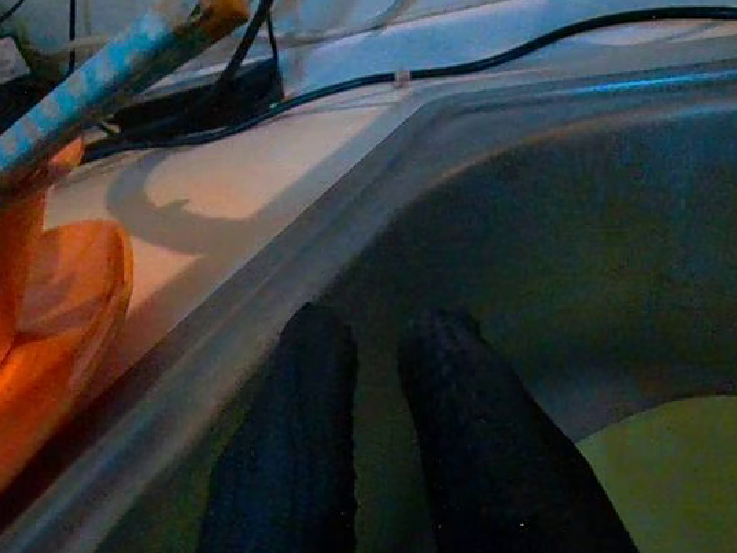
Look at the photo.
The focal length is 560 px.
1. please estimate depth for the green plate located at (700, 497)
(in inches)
Maybe 9.8 inches.
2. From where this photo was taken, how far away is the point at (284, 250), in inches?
I'd say 8.2 inches.
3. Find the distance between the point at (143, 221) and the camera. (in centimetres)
I'd say 28.2 centimetres.
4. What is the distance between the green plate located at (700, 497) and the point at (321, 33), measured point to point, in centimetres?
Best guess: 36.5 centimetres.
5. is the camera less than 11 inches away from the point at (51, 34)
no
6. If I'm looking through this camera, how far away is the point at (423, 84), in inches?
The camera is 13.9 inches from the point at (423, 84).
